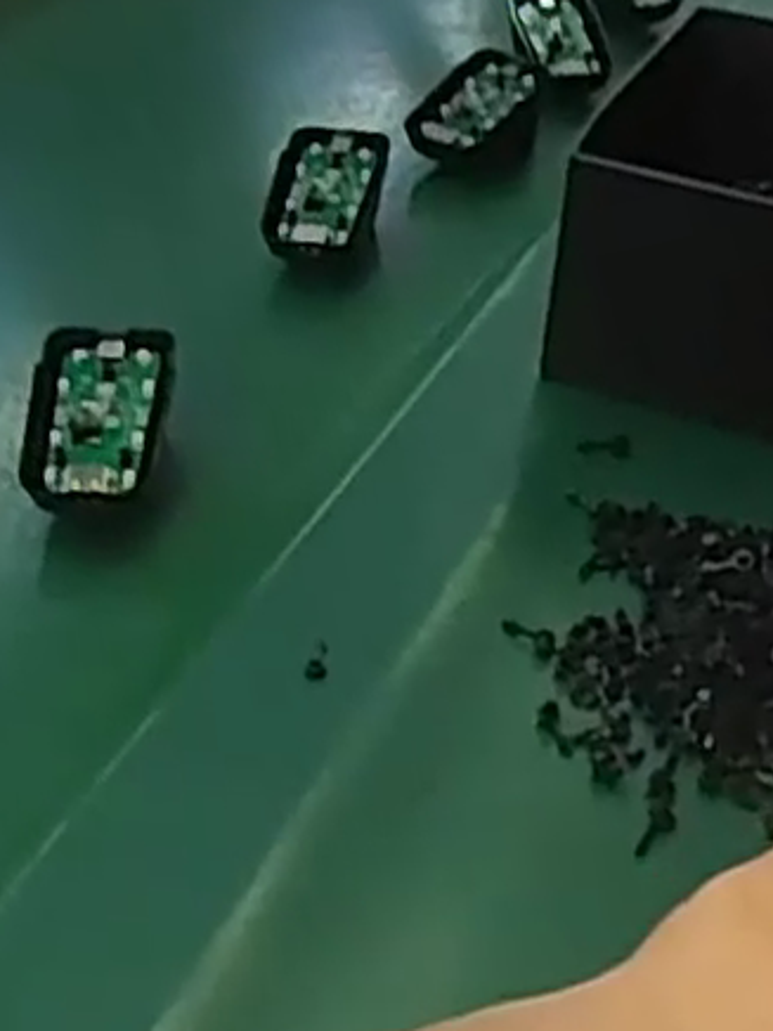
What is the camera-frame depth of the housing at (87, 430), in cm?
52.3
